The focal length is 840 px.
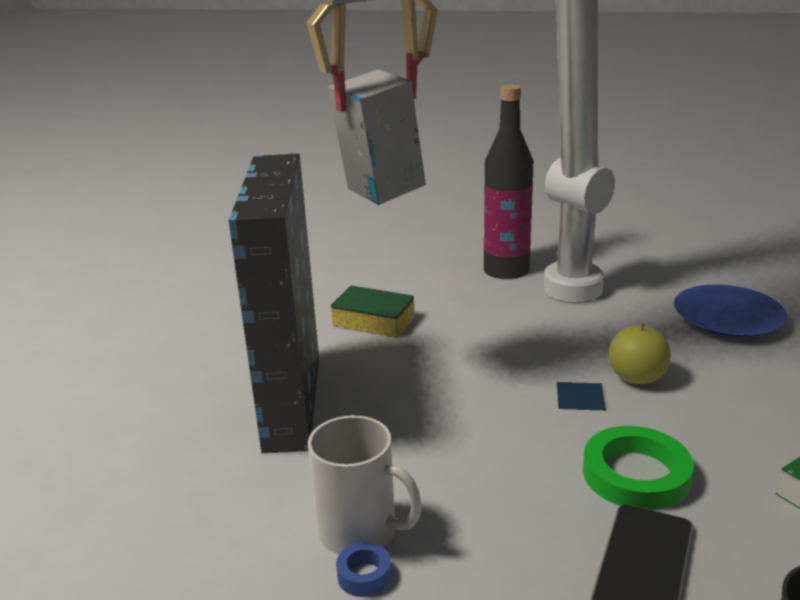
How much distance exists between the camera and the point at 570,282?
126.7 cm

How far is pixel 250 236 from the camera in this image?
856 mm

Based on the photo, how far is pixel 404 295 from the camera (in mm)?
1246

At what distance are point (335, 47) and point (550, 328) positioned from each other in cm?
52.9

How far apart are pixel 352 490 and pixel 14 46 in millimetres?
3221

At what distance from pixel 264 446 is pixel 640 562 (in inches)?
16.98

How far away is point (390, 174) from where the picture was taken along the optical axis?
956mm

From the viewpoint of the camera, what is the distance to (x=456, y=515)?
34.59 inches

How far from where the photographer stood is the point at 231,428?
3.377 feet

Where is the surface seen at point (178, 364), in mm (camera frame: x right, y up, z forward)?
(-306, -89, 1167)

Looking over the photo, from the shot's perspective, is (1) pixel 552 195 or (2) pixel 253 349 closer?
(2) pixel 253 349

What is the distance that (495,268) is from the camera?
136.0cm

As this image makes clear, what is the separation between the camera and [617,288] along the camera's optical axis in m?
1.320

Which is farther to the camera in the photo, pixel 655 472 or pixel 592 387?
pixel 592 387

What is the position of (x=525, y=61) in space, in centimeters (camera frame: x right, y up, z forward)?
(41.5, 78.8, 278.7)

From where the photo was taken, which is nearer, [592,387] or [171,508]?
[171,508]

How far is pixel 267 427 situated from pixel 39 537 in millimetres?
260
